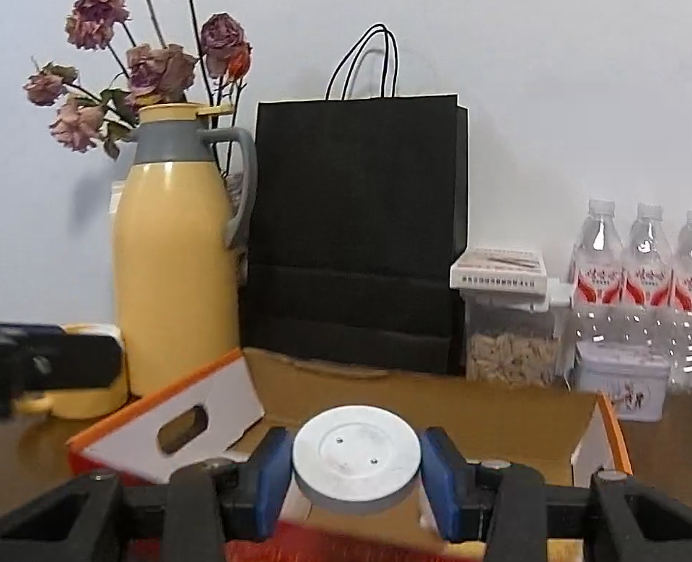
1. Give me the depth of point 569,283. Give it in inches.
The depth is 23.5 inches.
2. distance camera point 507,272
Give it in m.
That's 0.510 metres.
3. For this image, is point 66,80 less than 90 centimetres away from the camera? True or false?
True
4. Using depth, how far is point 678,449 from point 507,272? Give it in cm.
Around 24.9 centimetres, point to point.
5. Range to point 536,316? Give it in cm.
Approximately 53.0 centimetres.
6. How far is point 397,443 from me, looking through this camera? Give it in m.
Roughly 0.143 metres.
